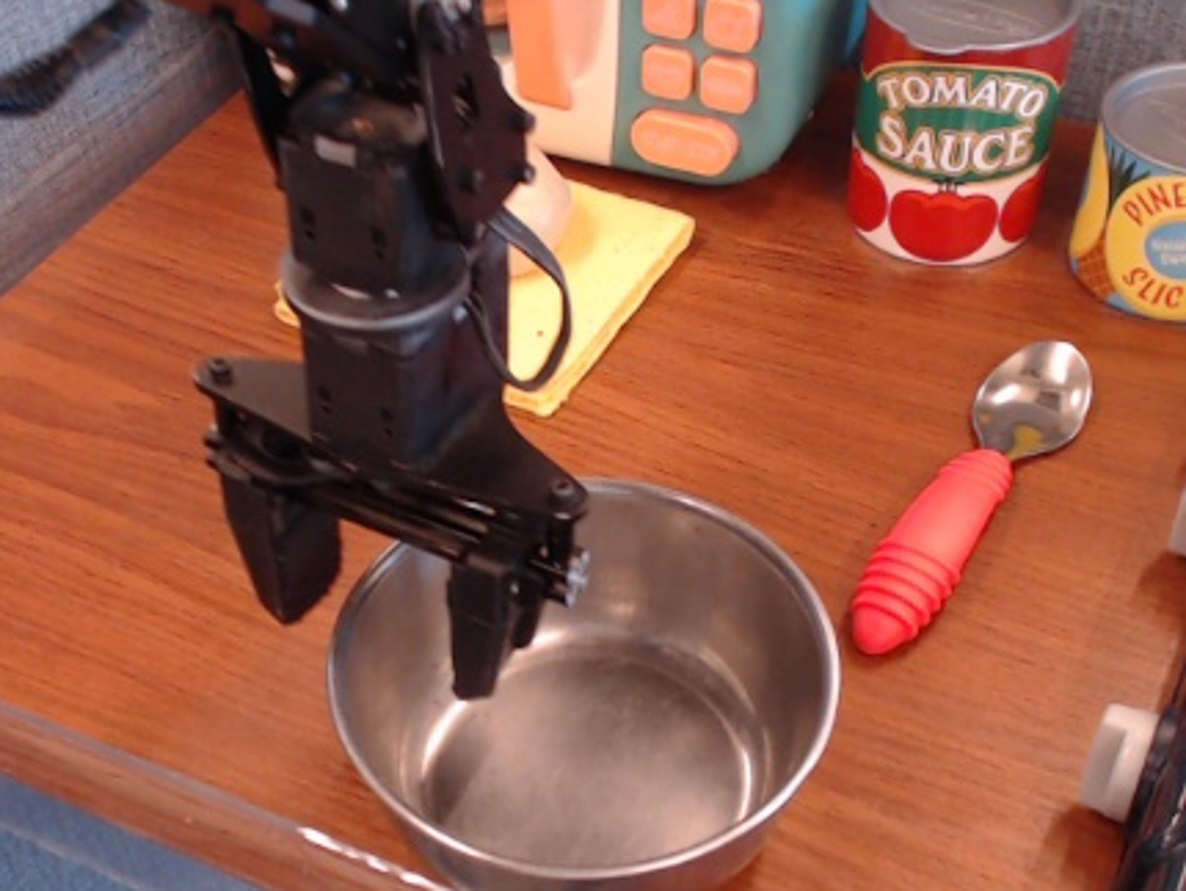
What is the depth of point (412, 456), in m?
0.373
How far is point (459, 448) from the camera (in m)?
0.382
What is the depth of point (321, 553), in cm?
43.5
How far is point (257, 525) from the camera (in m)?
0.407
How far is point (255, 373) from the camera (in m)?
0.400
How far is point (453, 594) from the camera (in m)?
0.387
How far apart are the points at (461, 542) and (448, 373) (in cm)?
4.1
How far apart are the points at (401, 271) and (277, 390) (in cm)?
6.8
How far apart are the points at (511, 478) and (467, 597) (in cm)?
3.1
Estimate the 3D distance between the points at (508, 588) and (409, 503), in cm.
3.4
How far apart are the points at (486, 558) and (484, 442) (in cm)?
2.7
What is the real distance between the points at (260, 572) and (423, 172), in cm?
12.9
